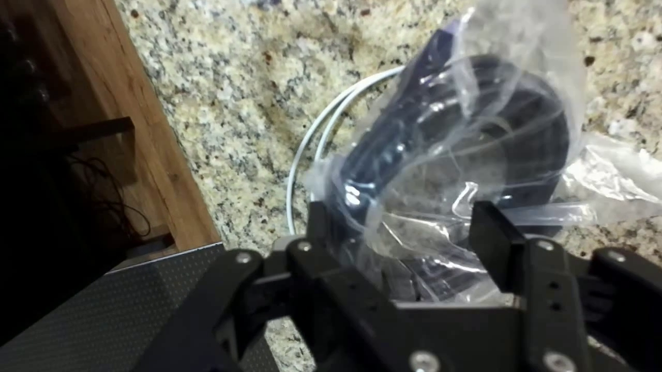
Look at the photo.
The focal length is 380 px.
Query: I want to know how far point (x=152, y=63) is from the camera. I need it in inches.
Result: 9.3 inches
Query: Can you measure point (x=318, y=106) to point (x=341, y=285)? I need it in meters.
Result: 0.150 meters
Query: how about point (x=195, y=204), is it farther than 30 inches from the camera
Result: yes
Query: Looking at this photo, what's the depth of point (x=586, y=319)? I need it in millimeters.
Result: 115 millimeters
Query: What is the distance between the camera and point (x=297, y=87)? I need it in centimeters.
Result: 22.6 centimeters
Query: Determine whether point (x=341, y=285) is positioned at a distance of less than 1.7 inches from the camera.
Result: no
